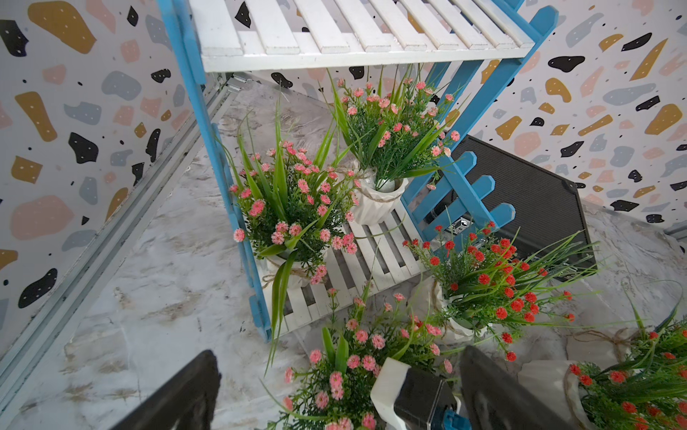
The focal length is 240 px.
### According to the camera on the gripper, do we move up or down to point at the neighbour pot at (547, 378)? Tell me briefly.
The answer is down.

### From the tips of the fingers, how far is it to the rack at (490, 33)? Tell me briefly.
The fingertips are 9.9 inches from the rack at (490, 33).

### In order to align with the neighbour pot at (547, 378), should the arm translate left or right? Tell me briefly.
right

### How much does the wrist need to advance for the fingertips to be even with the neighbour pot at (547, 378)? Tell me briefly.
Roughly 5.6 inches.

